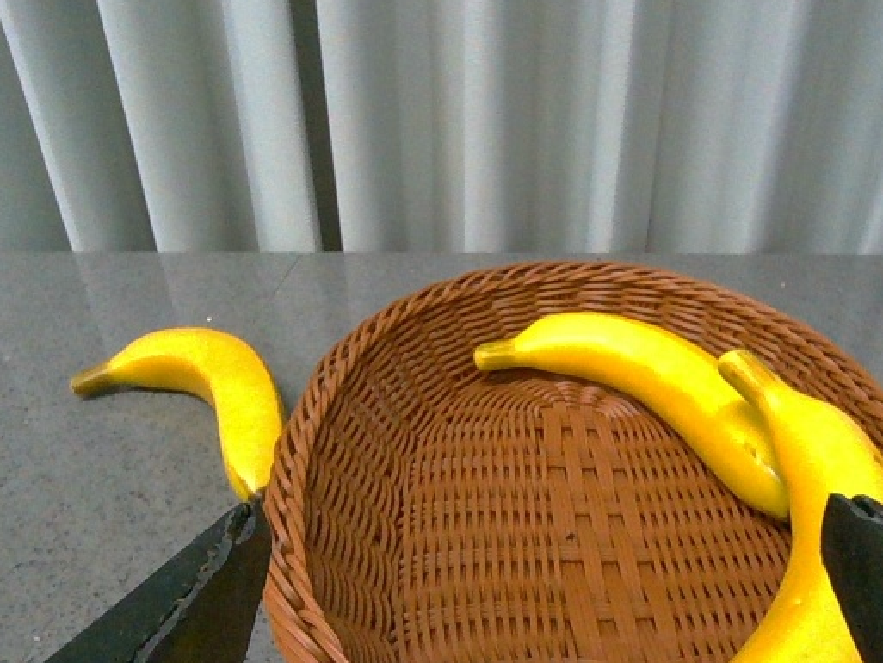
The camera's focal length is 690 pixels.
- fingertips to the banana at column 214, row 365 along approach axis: 0.26 metres.
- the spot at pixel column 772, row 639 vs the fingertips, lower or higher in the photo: Lower.
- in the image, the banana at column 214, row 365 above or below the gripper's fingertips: Above.
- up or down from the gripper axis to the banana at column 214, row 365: Down.
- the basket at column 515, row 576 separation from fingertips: 0.19 metres.
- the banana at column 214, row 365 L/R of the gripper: Left.
